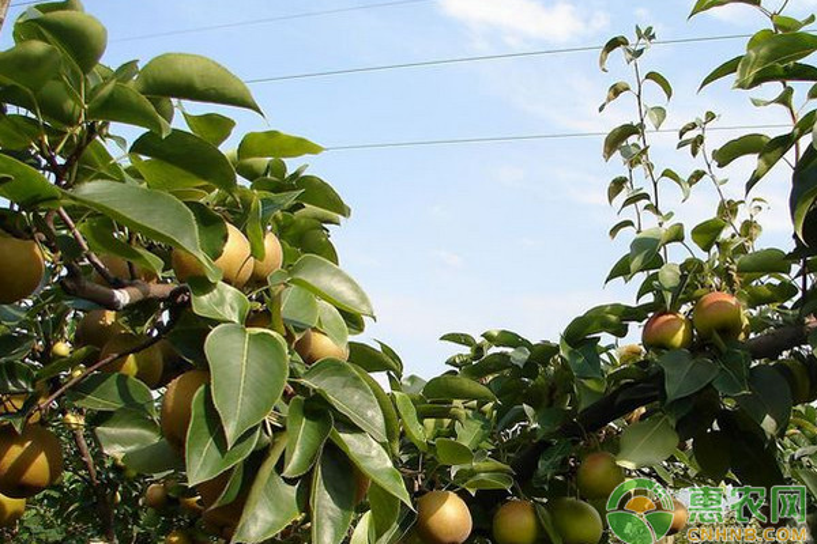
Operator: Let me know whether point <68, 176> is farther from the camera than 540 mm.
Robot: yes
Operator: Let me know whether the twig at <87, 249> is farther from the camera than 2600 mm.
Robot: no
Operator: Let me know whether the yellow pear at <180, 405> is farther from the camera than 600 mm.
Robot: yes
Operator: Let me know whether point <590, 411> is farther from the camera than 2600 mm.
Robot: no
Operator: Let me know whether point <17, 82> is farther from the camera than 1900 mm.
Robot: no
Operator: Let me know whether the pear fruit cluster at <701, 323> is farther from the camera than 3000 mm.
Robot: no
